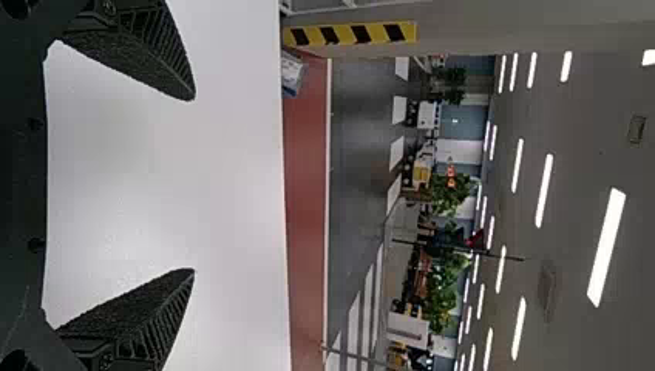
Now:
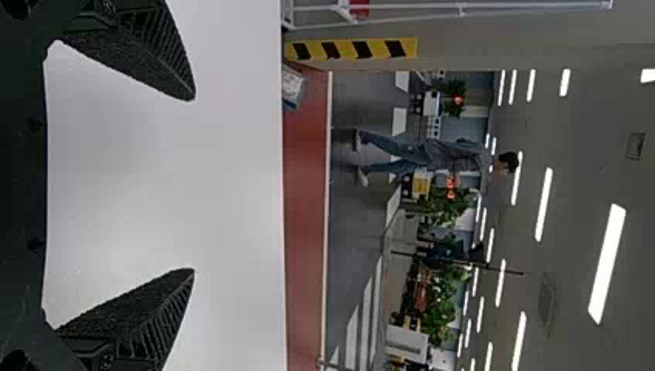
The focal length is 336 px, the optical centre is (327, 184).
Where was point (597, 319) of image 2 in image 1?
[595, 302]
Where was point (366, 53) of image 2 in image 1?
[365, 37]
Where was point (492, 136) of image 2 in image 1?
[492, 124]
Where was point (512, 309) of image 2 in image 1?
[511, 296]
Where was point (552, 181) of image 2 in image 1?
[552, 168]
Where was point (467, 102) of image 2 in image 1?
[467, 90]
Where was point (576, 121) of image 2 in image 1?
[577, 106]
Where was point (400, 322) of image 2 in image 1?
[402, 309]
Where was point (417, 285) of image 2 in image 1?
[418, 273]
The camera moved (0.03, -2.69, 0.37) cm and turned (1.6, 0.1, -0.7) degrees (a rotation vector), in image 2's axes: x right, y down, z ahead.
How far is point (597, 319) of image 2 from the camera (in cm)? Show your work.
Same point in image 1: (595, 302)
Lens distortion: small
With the camera's turn undone = (595, 302) rotated by (-1.6, -0.1, 0.7) degrees = (595, 316)
Shift in y = 316 − 319 = -3 px, too small to triangulate
Depth by eye ≈ 336.7 cm
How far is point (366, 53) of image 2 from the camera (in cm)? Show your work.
Same point in image 1: (365, 37)
Lens distortion: small
With the camera's turn undone = (365, 37) rotated by (-1.6, -0.1, 0.7) degrees = (366, 49)
Shift in y = 49 − 53 = -4 px, too small to triangulate
Depth by eye ≈ 191.2 cm
